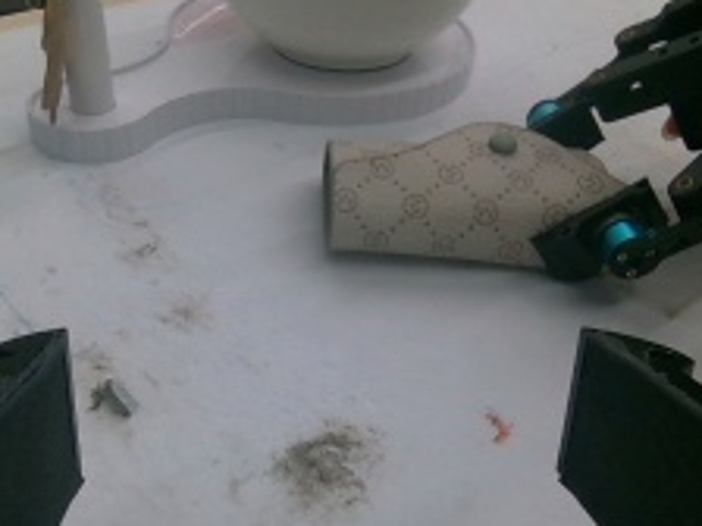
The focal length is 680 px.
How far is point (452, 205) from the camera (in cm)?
23.9
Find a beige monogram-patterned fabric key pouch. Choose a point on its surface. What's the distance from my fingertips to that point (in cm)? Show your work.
Where the fingertips would meet: at (318, 408), depth ≈ 11.4 cm
Beige monogram-patterned fabric key pouch: at (455, 198), depth ≈ 23.9 cm
Ahead = object depth - fingertip depth = 23.9 - 11.4 = 12.5 cm
Right of the fingertips ≈ 5.9 cm
Down from the fingertips ≈ -6.5 cm
Total distance = √(ahead² + right² + down²) = √(12.5² + 5.9² + (-6.5)²) = 15.3 cm
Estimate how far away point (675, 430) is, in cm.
8.2
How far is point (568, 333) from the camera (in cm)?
23.3
